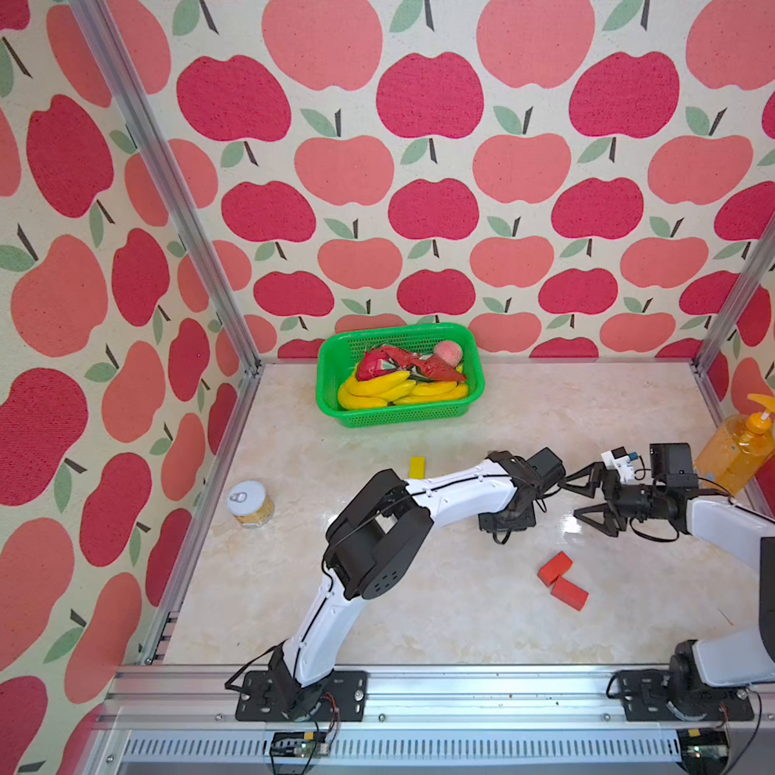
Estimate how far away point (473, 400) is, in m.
1.055
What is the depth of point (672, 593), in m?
0.867
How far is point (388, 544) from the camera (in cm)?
52.9
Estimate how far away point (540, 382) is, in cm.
119.4
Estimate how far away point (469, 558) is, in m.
0.904
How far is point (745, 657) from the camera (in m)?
0.555
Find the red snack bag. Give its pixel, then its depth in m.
(388, 360), 1.099 m
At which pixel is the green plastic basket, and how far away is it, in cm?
(341, 349), 115.3 cm
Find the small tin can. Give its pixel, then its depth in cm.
(248, 501), 91.8 cm
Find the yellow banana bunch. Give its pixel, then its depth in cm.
(385, 390), 106.4 cm
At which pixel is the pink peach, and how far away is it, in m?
(451, 351), 1.156 m
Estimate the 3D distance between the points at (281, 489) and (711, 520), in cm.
80.1
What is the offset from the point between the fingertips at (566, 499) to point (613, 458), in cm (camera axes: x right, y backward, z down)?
8.8, 0.1, -7.6
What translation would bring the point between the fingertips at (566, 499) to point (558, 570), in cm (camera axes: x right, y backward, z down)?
-1.8, 1.1, 12.9
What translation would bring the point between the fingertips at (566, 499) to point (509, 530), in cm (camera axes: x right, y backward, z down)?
-11.5, 7.1, 3.9
